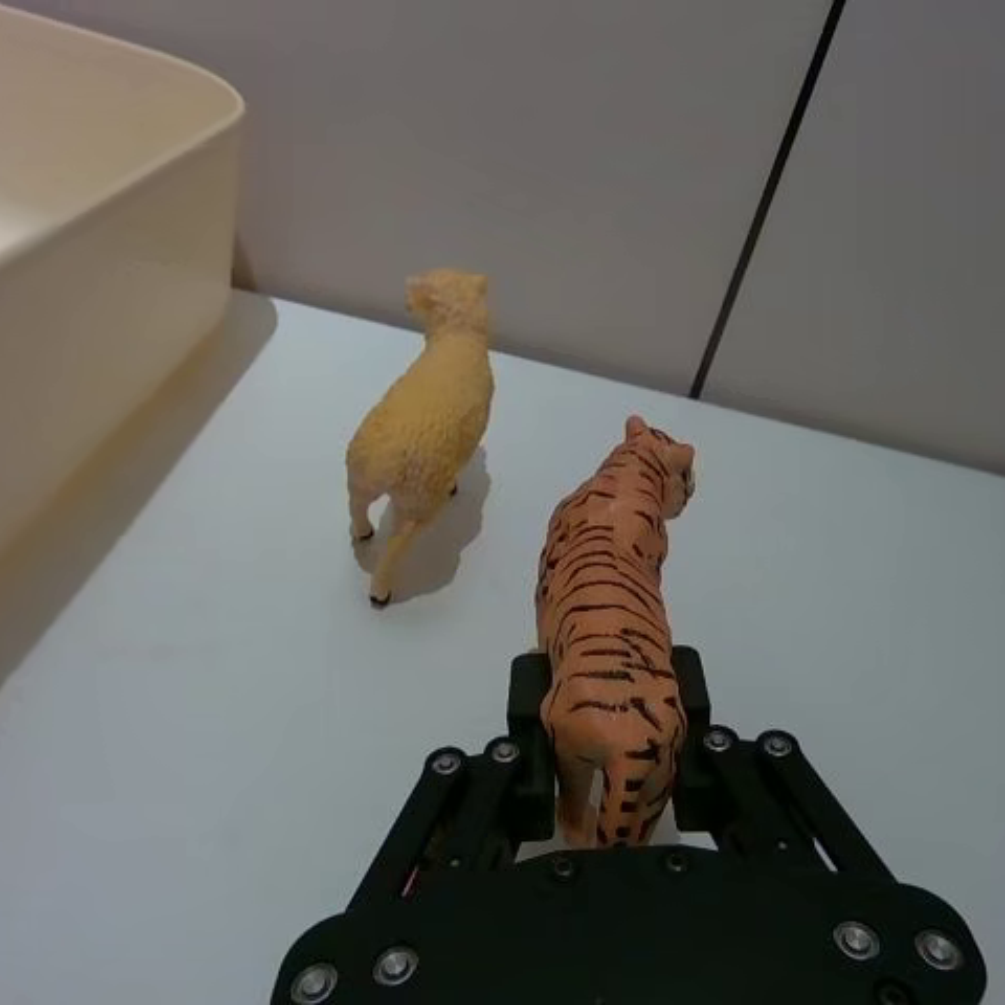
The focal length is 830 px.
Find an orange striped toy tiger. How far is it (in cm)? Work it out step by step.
Position in the image: (610, 599)
Edges: (538, 630), (671, 634)
Size in the image = sqrt((671 - 538)^2 + (634 - 630)^2) = 133 px
True size ≈ 2.6 cm
Distance from the camera = focal length * true size / size in the image = 830 * 2.6 / 133 = 16.2 cm
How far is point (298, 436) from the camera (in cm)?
28.0
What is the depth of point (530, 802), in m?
0.144
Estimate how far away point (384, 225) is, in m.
0.341
